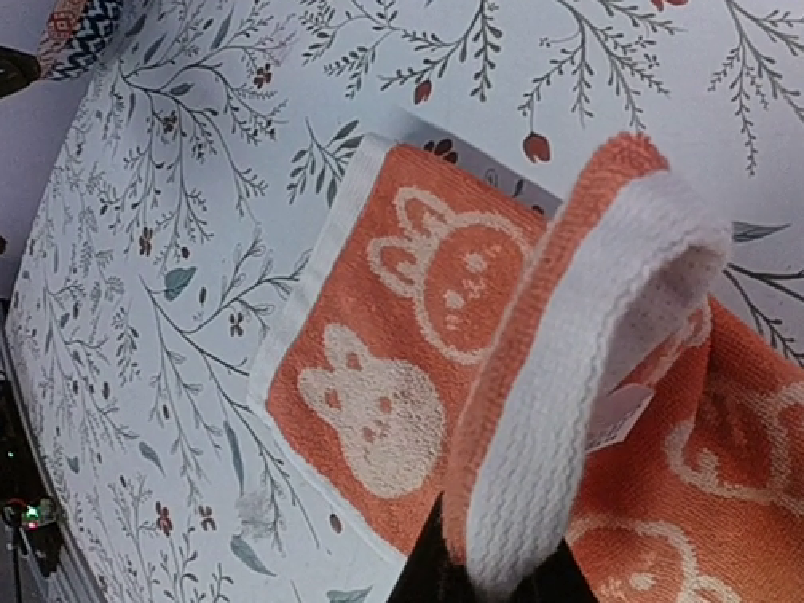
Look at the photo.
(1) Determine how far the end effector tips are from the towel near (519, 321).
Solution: ~4.1cm.
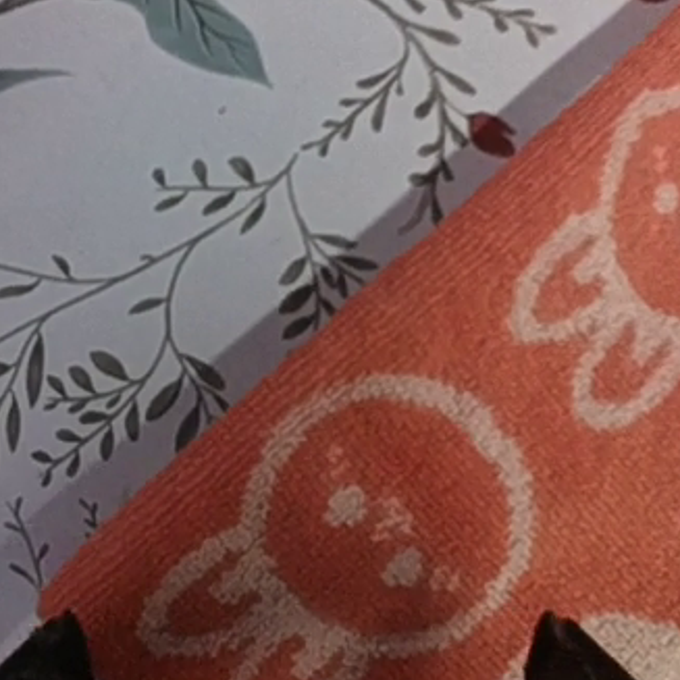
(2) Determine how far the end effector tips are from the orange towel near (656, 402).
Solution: ~7.2cm.
